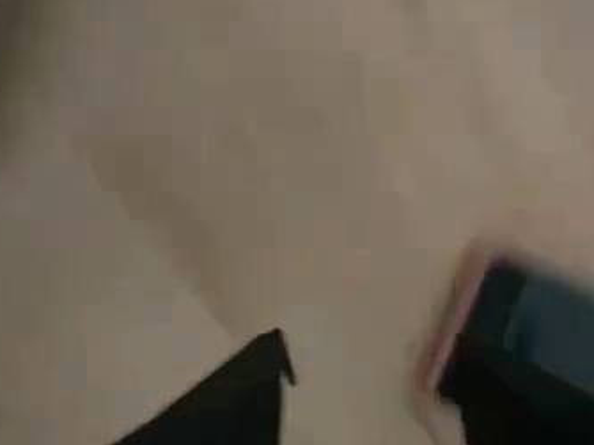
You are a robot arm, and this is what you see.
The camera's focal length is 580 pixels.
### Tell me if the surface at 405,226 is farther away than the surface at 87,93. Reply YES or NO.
YES

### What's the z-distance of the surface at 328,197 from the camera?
Close to 232 mm.

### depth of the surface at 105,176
The camera is 210 mm from the surface at 105,176.

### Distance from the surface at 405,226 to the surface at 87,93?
~132 mm

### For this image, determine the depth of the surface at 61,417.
Looks like 211 mm.

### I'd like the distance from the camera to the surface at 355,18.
The depth is 230 mm.

